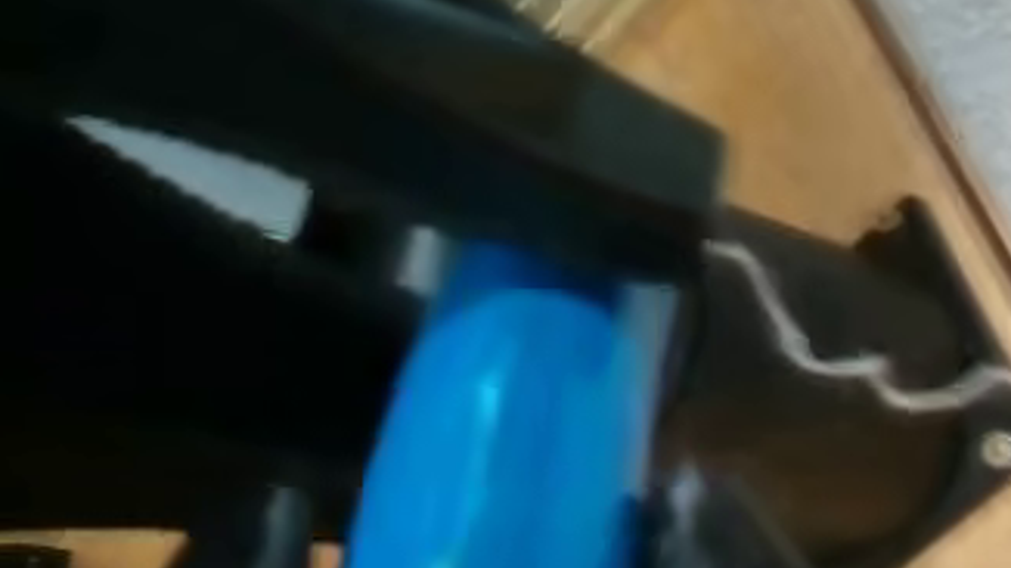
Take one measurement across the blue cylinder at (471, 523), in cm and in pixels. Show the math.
True size ≈ 1.5 cm
Opposite edges: (357, 511), (634, 541)
Size in pixels = √((634 - 357)² + (541 - 511)²) = 279 px
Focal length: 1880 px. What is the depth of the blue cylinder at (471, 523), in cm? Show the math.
Distance = focal length · true size / size in pixels = 1880 · 1.5 / 279 = 10.1 cm
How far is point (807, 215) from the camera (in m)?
0.493
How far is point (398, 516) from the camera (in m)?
0.097
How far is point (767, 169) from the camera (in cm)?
51.1
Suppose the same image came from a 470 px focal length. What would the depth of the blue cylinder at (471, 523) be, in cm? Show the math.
Distance = focal length · true size / size in pixels = 470 · 1.5 / 279 = 2.5 cm
